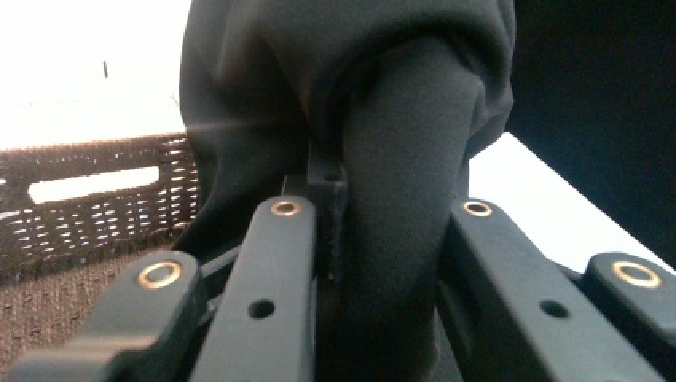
the spot at pixel (x=483, y=255) depth estimate (millimeters): 67
range to the spot at pixel (x=78, y=214) (millimeters): 259
deeper of the spot at pixel (x=340, y=277) and the spot at pixel (x=67, y=64): spot at pixel (x=67, y=64)
front-most of the spot at pixel (x=78, y=42), the spot at pixel (x=67, y=319): spot at pixel (x=67, y=319)
the spot at pixel (x=43, y=268) distance to camera (millimeters): 269
3D distance between the spot at pixel (x=67, y=64) and the spot at pixel (x=78, y=214) (millimeters): 1407
